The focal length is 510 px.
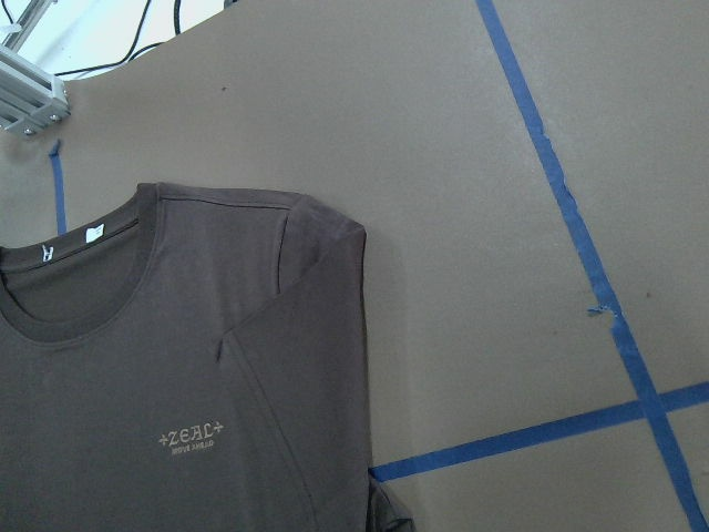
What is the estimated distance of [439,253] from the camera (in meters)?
0.339

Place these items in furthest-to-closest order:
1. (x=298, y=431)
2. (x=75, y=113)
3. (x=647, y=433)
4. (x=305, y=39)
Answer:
(x=75, y=113) → (x=305, y=39) → (x=298, y=431) → (x=647, y=433)

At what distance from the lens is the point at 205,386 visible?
1.227 feet

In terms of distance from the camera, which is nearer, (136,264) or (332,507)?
(332,507)

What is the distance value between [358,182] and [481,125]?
9.3cm

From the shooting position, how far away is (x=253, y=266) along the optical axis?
38.4 centimetres

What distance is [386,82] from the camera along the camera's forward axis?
0.382m

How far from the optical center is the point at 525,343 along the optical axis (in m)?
0.307

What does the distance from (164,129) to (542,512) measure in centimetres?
40.8

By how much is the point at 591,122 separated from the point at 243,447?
1.029 ft

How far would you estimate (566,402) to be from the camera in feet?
0.960

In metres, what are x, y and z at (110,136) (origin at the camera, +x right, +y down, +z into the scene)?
(-0.225, -0.117, 0.468)

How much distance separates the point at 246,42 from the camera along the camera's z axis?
0.439 m

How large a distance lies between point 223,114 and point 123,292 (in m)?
0.168

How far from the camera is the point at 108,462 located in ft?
1.274

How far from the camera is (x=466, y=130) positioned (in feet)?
1.152

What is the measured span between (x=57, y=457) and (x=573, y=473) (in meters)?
0.380

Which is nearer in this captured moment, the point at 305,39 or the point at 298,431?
the point at 298,431

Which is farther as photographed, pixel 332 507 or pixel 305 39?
pixel 305 39

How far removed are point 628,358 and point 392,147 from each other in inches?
7.99

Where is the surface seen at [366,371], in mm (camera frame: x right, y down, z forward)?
(7, 71, 338)

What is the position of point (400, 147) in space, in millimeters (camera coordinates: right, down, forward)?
(32, -83, 366)

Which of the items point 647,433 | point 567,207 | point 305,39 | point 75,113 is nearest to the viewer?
point 647,433
